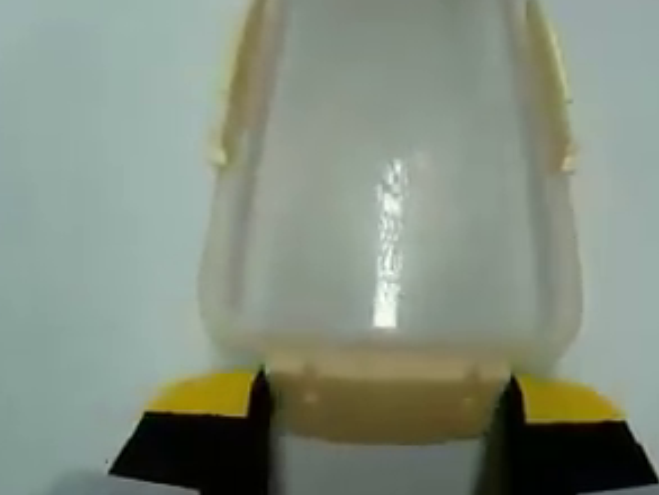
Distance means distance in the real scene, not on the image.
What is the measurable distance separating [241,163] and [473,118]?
3.16 inches

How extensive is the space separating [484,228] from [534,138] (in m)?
0.038

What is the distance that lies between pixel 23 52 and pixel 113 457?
0.191 m

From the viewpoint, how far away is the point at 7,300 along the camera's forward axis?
151mm

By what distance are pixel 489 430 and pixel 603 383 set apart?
0.131ft

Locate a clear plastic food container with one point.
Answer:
(392,163)

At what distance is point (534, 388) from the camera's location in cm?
10.0

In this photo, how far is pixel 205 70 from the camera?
17.3cm

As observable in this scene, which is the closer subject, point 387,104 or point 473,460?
point 473,460

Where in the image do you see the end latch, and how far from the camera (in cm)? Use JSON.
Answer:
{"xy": [385, 392], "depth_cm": 11.8}

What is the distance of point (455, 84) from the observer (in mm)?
157

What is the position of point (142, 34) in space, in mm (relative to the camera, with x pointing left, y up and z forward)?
(85, 89, 183)

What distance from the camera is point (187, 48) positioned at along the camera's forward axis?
0.178 metres

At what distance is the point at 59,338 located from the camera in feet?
0.478

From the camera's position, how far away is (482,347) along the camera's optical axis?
13.1 centimetres

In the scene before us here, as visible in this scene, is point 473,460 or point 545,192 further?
point 545,192

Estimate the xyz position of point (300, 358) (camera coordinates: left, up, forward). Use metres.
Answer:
(0.008, -0.030, 0.126)

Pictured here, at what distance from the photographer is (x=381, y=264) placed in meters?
0.143

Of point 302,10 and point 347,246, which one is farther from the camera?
point 302,10
